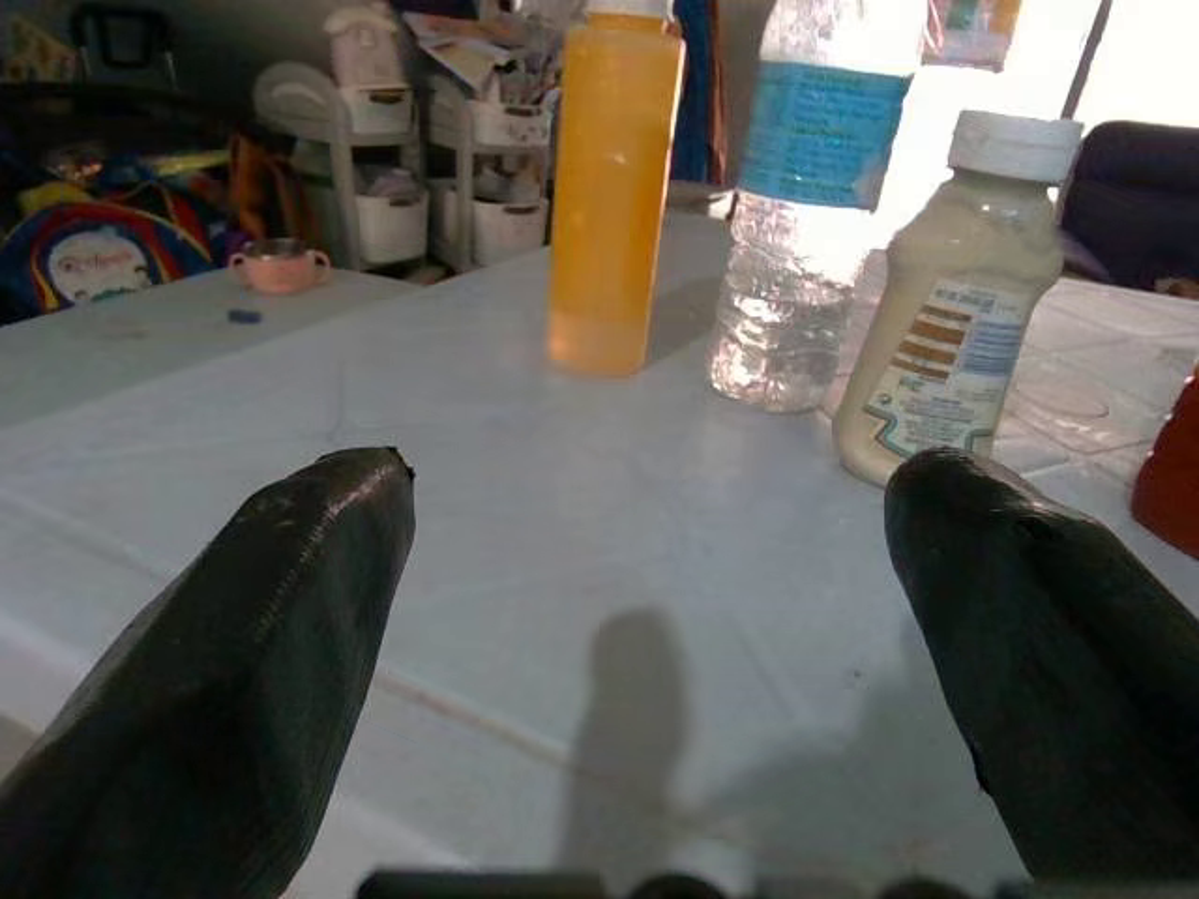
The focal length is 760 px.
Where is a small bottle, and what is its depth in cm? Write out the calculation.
Pixel: (976, 261)
Endpoints: (888, 268), (1026, 322)
Size in pixels = sqrt((1026 - 888)**2 + (322 - 268)**2) = 148 px
Real size ~ 5.0 cm
Distance from the camera = focal length * real size / size in pixels = 760 * 5.0 / 148 = 25.7 cm
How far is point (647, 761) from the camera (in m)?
0.17
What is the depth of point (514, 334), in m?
0.42
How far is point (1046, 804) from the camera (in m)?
0.07
